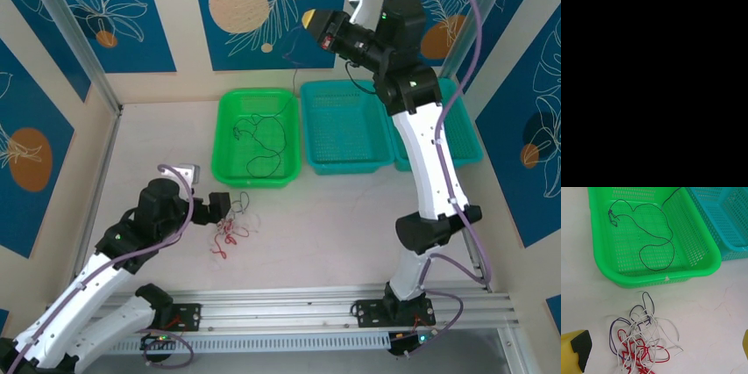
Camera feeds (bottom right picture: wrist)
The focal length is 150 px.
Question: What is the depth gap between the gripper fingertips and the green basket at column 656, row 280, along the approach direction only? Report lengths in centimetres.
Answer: around 17.1 cm

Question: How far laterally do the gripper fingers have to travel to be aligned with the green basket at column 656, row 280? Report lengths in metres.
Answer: 0.016 m left

